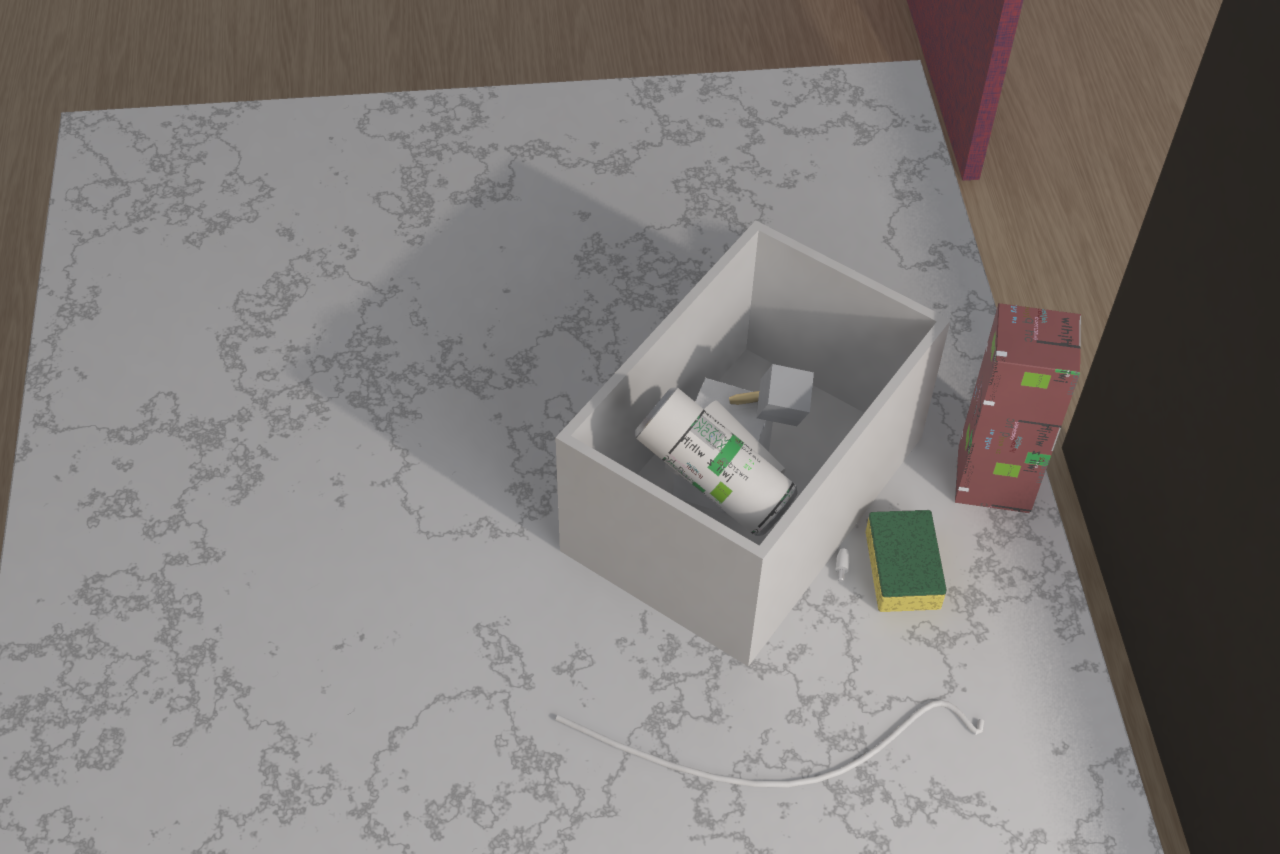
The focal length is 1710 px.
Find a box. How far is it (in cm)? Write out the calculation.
Location: (1017, 406)
Edges: (973, 396), (1062, 420)
Apparent size = √((1062 - 973)² + (420 - 396)²) = 92 px
Real size ≈ 7.7 cm
Distance = focal length · real size / apparent size = 1710 · 7.7 / 92 = 143.1 cm
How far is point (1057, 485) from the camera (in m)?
2.559
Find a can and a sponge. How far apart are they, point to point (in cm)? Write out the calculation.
Can: pixel (716, 462), depth ≈ 136.5 cm
Sponge: pixel (905, 561), depth ≈ 149.0 cm
Offset in the image plane ≈ 19.2 cm
Depth offset = 149.0 - 136.5 = 12.5 cm
Distance = √(offset in the image plane² + depth offset²) = √(19.2² + 12.5²) = 22.9 cm
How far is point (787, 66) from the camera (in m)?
3.108
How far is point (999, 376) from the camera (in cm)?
141.6
